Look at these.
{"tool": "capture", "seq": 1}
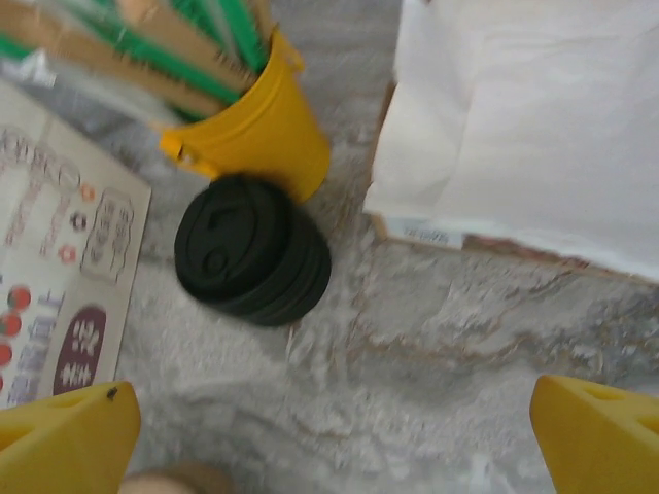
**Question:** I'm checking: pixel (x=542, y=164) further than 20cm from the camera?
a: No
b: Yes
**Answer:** b

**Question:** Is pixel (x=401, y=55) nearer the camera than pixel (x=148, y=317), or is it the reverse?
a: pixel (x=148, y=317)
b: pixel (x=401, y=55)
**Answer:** b

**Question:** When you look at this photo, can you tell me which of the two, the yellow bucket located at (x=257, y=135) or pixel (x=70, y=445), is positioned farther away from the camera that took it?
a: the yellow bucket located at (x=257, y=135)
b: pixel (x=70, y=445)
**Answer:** a

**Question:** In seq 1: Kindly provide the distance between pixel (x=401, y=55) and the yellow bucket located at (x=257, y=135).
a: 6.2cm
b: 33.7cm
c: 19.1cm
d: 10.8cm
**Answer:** d

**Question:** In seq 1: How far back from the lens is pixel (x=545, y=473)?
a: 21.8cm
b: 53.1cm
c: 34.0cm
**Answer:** a

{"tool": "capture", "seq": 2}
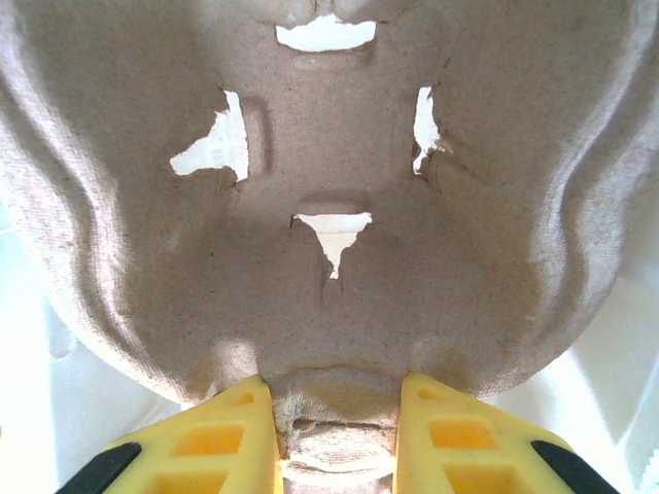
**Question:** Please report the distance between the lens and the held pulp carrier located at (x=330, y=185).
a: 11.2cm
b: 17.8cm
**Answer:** a

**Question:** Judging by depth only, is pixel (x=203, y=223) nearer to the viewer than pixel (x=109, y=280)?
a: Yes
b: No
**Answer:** b

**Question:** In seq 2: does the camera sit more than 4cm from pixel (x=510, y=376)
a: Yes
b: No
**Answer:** a

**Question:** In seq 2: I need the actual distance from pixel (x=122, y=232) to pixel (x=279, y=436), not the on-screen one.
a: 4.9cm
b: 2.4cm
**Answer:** a

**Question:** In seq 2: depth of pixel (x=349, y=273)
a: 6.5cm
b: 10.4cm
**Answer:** b

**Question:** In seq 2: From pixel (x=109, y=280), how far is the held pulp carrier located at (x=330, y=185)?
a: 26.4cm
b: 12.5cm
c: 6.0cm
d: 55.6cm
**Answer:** c

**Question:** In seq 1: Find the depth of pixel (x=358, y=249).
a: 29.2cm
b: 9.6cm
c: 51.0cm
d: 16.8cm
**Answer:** a

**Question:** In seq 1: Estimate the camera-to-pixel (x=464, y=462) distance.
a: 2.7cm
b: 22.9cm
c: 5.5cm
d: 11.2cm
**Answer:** b

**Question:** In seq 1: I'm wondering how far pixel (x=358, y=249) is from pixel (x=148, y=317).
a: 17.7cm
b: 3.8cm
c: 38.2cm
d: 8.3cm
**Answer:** a

